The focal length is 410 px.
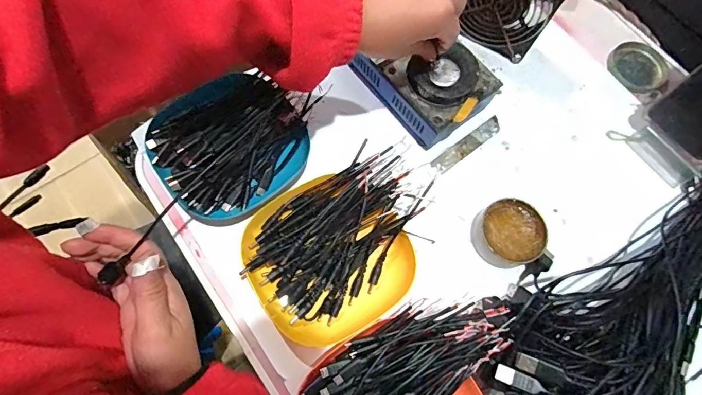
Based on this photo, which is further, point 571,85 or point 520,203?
point 571,85

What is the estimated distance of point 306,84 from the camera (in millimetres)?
320

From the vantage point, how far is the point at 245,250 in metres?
0.374

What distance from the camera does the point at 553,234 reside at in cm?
41.0

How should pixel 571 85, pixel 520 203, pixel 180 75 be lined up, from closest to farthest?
1. pixel 180 75
2. pixel 520 203
3. pixel 571 85

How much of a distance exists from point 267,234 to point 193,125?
131 mm

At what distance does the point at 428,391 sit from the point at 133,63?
0.332 m

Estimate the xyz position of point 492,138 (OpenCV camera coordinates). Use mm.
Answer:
(154, -65, 445)

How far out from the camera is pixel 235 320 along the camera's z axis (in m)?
0.370

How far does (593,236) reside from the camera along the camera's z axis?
412mm

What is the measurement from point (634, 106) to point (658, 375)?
301 mm

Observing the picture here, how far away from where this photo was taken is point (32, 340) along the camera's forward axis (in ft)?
0.764

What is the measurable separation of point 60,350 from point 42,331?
1.7 cm

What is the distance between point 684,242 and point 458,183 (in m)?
0.211

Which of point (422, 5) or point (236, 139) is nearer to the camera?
point (422, 5)

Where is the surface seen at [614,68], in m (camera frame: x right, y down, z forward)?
(0.315, -0.155, 0.488)

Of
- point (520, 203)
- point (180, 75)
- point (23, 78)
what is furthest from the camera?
point (520, 203)

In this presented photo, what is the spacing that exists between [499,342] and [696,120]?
0.319 metres

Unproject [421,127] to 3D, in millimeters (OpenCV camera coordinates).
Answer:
(72, -72, 418)

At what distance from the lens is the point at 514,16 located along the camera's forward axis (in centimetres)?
43.8

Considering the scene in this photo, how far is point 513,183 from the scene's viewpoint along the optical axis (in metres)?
0.429

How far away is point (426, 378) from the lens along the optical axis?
332 mm

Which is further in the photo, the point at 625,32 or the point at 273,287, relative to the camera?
the point at 625,32
